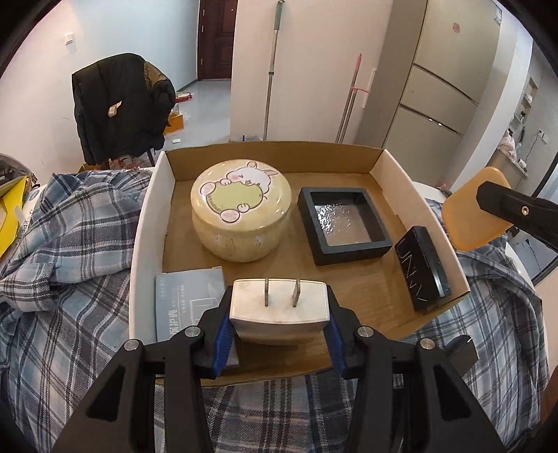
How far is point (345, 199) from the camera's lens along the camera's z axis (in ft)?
0.647

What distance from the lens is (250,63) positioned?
1.047 m

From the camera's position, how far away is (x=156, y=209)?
0.145 m

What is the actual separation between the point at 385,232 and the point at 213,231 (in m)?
0.141

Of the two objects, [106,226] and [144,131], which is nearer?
[106,226]

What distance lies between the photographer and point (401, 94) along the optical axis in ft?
2.568

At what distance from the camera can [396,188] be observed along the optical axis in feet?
0.677

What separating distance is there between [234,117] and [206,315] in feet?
5.255

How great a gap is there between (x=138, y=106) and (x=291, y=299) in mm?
1269

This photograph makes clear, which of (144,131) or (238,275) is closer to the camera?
(238,275)

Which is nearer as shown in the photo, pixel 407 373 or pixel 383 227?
pixel 407 373

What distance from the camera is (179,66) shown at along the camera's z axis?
88.99 inches

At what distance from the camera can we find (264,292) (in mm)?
92

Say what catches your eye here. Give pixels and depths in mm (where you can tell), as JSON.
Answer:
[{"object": "rabbit lid", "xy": [241, 213], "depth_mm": 127}, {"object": "black square frame case", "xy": [344, 225], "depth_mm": 188}, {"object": "orange case", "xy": [471, 213]}, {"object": "long black box", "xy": [422, 268], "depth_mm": 147}, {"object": "shallow cardboard box", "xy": [424, 213], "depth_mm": 173}, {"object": "white plug adapter", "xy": [279, 308], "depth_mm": 91}]

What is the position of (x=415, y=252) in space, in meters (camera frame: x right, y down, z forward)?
(0.117, 0.014, 0.157)

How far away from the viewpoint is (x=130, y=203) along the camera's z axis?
6.11 inches

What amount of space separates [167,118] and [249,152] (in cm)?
125.9

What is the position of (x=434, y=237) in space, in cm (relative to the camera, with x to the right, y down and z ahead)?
(14.5, 0.2, 16.2)
